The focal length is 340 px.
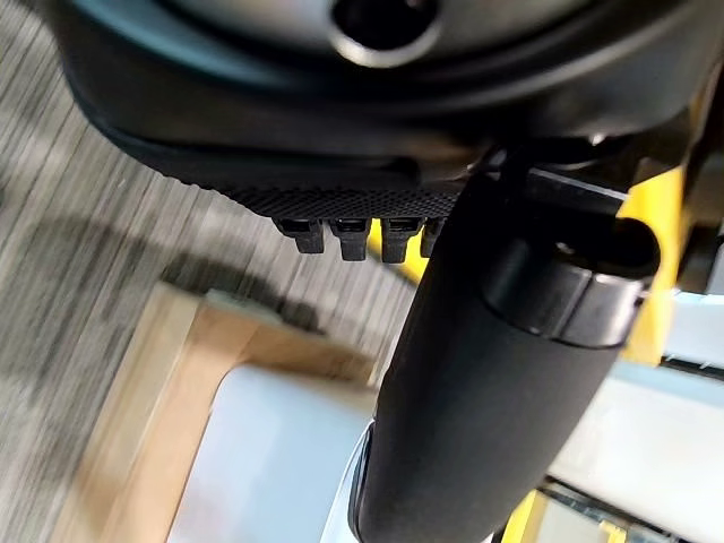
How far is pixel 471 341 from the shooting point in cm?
6.2

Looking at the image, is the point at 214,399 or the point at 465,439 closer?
the point at 465,439

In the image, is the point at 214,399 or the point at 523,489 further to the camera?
the point at 214,399

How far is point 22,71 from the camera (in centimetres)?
40.8

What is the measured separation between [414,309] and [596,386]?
1.49 inches

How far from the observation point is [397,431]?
0.257 ft

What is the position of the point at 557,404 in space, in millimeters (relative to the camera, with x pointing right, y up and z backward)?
(34, -22, -64)

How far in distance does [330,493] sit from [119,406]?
1.235 feet

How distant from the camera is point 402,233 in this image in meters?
0.150

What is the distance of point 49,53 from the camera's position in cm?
42.3

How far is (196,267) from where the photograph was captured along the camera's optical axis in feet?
1.928

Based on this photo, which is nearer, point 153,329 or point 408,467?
point 408,467

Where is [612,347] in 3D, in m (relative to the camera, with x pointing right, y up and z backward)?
(0.041, -0.011, -0.060)

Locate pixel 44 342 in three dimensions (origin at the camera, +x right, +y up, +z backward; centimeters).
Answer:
(-45.7, -7.4, -46.9)

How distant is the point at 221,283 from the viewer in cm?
62.2

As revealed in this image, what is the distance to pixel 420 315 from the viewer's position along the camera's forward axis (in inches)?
2.82

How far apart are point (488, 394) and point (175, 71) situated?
7.1 cm

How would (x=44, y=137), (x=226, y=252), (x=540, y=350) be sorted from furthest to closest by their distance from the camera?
(x=226, y=252) > (x=44, y=137) > (x=540, y=350)

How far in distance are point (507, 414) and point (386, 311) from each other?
90.2cm

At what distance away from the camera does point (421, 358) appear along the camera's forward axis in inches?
2.80

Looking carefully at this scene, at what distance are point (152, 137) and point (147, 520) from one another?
562 millimetres

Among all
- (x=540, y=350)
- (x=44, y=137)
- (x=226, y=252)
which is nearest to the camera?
(x=540, y=350)
